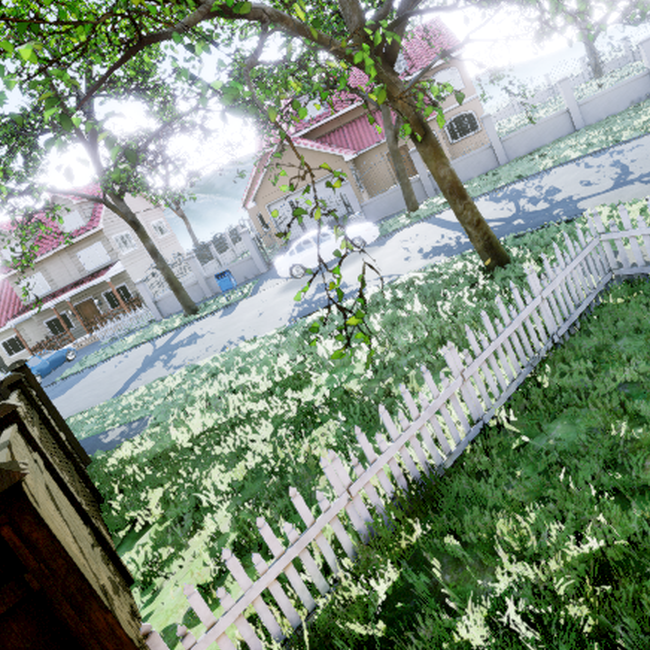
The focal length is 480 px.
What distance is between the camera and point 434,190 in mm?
22661

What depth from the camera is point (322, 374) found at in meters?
8.78

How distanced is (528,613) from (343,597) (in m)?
1.46

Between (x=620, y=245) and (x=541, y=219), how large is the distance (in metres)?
5.64

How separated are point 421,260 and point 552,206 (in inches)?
151

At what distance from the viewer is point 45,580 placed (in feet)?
10.3

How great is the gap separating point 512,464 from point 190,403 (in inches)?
327

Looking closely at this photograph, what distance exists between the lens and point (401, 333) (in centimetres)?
885

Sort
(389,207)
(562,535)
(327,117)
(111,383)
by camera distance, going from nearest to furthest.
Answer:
(562,535) → (111,383) → (389,207) → (327,117)

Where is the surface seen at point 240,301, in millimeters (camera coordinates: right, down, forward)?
(-3688, -1144, 21477)

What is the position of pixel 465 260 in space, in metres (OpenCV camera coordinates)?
(3.61, -1.69, 11.84)

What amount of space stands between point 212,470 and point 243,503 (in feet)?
4.74

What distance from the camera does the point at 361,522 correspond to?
4.48 m

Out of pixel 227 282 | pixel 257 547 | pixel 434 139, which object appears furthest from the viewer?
pixel 227 282

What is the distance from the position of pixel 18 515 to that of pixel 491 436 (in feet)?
13.2

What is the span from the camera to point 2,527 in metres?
3.03

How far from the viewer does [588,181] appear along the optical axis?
12.8 m

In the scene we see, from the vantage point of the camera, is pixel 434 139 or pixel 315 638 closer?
pixel 315 638

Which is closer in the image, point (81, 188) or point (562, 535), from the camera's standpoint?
point (562, 535)

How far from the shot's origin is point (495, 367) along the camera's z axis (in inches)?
214

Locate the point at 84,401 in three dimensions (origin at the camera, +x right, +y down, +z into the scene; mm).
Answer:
(-8372, 2552, 17684)

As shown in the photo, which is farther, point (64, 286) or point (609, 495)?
point (64, 286)

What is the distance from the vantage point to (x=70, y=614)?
323cm
